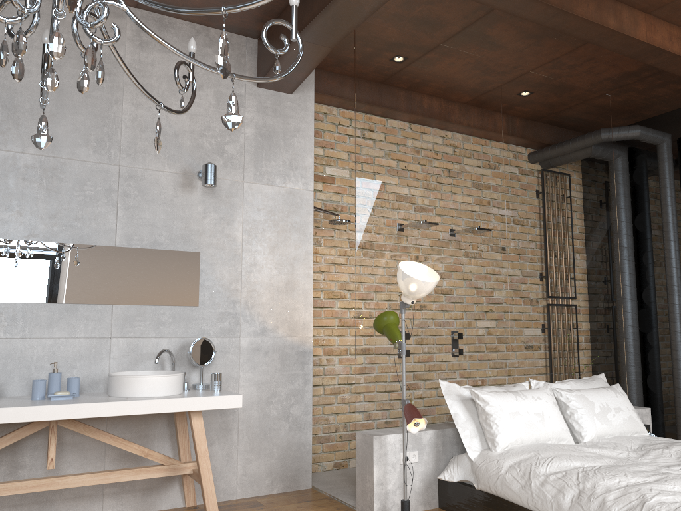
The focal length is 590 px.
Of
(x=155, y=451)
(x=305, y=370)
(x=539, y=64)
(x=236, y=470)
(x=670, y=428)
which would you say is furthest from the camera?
(x=670, y=428)

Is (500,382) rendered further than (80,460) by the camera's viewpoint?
Yes

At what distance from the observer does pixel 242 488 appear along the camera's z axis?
408cm

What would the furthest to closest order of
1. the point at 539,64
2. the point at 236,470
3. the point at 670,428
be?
1. the point at 670,428
2. the point at 539,64
3. the point at 236,470

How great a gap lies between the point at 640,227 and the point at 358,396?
13.1 ft

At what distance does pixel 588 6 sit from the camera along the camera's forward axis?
382cm

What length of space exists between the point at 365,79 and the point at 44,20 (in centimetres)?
213

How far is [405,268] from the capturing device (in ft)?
12.1

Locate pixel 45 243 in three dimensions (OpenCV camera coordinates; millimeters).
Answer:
(-1817, -72, 3632)

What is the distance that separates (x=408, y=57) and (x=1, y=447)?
12.0 feet

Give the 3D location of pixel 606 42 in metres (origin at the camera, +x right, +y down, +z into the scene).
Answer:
(1.86, -1.48, 4.12)

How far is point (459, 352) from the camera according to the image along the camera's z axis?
171 inches

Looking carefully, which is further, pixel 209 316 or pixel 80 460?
pixel 209 316

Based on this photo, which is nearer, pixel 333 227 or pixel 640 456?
pixel 640 456

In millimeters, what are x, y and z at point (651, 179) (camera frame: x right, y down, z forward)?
(3231, -791, 6129)

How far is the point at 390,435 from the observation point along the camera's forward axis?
3.74 m

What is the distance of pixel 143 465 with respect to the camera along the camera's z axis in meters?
3.78

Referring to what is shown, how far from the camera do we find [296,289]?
445 cm

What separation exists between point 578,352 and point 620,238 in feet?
5.72

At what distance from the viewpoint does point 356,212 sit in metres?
4.04

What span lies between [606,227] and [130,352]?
4.17m

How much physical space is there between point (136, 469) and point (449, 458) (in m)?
1.99

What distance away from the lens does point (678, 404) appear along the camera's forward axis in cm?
549
